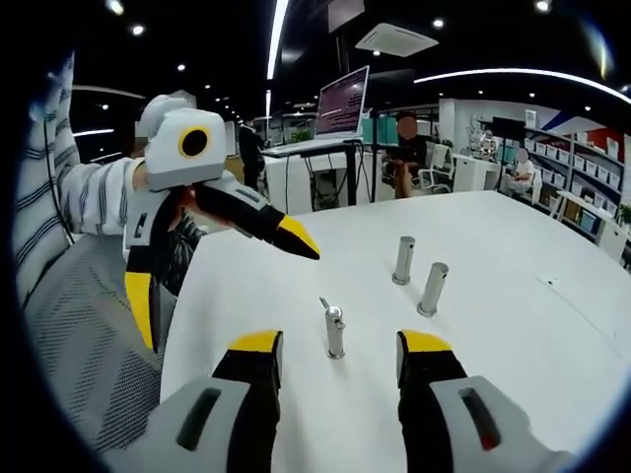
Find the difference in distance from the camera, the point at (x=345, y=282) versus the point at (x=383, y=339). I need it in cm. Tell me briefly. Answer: About 8.8 centimeters further away.
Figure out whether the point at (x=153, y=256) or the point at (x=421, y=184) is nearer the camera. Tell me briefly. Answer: It looks like the point at (x=153, y=256) is nearer.
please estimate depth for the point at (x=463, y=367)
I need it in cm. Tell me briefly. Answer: Depth: 14.6 centimeters.
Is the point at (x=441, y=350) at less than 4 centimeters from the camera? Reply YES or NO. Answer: NO
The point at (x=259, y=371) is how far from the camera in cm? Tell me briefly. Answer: Roughly 7.0 centimeters.
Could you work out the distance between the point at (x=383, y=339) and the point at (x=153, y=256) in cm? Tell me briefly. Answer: Roughly 22.0 centimeters.
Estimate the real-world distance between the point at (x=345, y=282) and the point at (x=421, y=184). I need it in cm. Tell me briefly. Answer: They're about 216.5 centimeters apart.
